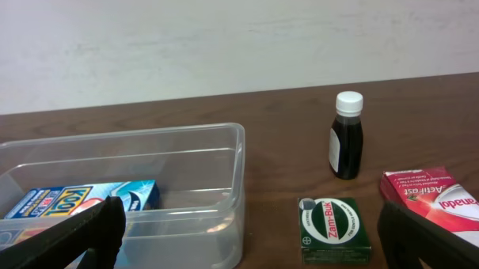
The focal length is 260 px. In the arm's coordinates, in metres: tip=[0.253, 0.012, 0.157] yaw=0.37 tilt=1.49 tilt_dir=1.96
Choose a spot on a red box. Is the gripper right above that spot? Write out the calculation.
Red box: at (424, 189)
Spot straight below the gripper: below the image
Gap right in the image ≈ 0.161 m
Gap up in the image ≈ 0.137 m
Image right, in the arm's axes = (cos(yaw), sin(yaw)) = (cos(0.37), sin(0.37)) = (0.932, 0.362)
Image up, in the arm's axes = (-sin(yaw), cos(yaw)) = (-0.362, 0.932)
Move = gap right × image right + gap up × image up = 0.161 × (0.932, 0.362) + 0.137 × (-0.362, 0.932) = (0.100, 0.186) m
New position = tip + move = (0.253, 0.012) + (0.100, 0.186) = (0.353, 0.198) m
Length of the move = √(0.100² + 0.186²) = 0.211 m
Lined up (within 0.02 m)? 0.211 ≥ 0.02, so no
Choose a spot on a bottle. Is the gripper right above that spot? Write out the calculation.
Bottle: at (345, 142)
Spot straight below the gripper: below the image
Gap right in the image ≈ 0.097 m
Gap up in the image ≈ 0.196 m
Image right, in the arm's axes = (cos(yaw), sin(yaw)) = (cos(0.37), sin(0.37)) = (0.932, 0.362)
Image up, in the arm's axes = (-sin(yaw), cos(yaw)) = (-0.362, 0.932)
Move = gap right × image right + gap up × image up = 0.097 × (0.932, 0.362) + 0.196 × (-0.362, 0.932) = (0.019, 0.218) m
New position = tip + move = (0.253, 0.012) + (0.019, 0.218) = (0.272, 0.230) m
Length of the move = √(0.019² + 0.218²) = 0.219 m
Lined up (within 0.02 m)? 0.219 ≥ 0.02, so no
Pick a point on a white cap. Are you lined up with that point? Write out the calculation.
White cap: at (349, 98)
Spot straight below the gripper: below the image
Gap right in the image ≈ 0.102 m
Gap up in the image ≈ 0.202 m
Image right, in the arm's axes = (cos(yaw), sin(yaw)) = (cos(0.37), sin(0.37)) = (0.932, 0.362)
Image up, in the arm's axes = (-sin(yaw), cos(yaw)) = (-0.362, 0.932)
Move = gap right × image right + gap up × image up = 0.102 × (0.932, 0.362) + 0.202 × (-0.362, 0.932) = (0.022, 0.225) m
New position = tip + move = (0.253, 0.012) + (0.022, 0.225) = (0.275, 0.237) m
Length of the move = √(0.022² + 0.225²) = 0.226 m
Lined up (within 0.02 m)? 0.226 ≥ 0.02, so no
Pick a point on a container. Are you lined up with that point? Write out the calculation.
Container: at (184, 236)
Spot straight below the gripper: below the image
Gap right in the image ≈ -0.069 m
Gap up in the image ≈ 0.069 m
Image right, in the arm's axes = (cos(yaw), sin(yaw)) = (cos(0.37), sin(0.37)) = (0.932, 0.362)
Image up, in the arm's axes = (-sin(yaw), cos(yaw)) = (-0.362, 0.932)
Move = gap right × image right + gap up × image up = -0.069 × (0.932, 0.362) + 0.069 × (-0.362, 0.932) = (-0.089, 0.039) m
New position = tip + move = (0.253, 0.012) + (-0.089, 0.039) = (0.164, 0.051) m
Length of the move = √((-0.089)² + 0.039²) = 0.097 m
Lined up (within 0.02 m)? 0.097 ≥ 0.02, so no
